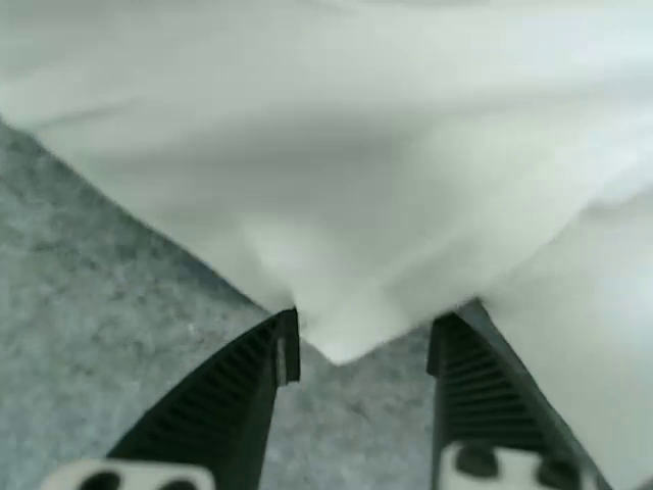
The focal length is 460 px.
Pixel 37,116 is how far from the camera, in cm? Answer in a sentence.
The depth of pixel 37,116 is 12.5 centimeters.
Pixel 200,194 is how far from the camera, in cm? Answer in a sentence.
The depth of pixel 200,194 is 14.1 centimeters.
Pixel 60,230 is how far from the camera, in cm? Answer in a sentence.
The depth of pixel 60,230 is 11.5 centimeters.
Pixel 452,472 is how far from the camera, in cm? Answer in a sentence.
The depth of pixel 452,472 is 9.3 centimeters.
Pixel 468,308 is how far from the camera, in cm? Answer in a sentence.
The depth of pixel 468,308 is 16.9 centimeters.
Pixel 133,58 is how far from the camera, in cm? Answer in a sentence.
The depth of pixel 133,58 is 12.3 centimeters.
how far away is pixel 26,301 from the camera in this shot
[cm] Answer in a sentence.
Along the camera's viewing axis, pixel 26,301 is 12.3 centimeters out.
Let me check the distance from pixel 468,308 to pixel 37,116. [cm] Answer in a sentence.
Pixel 468,308 and pixel 37,116 are 14.9 centimeters apart.
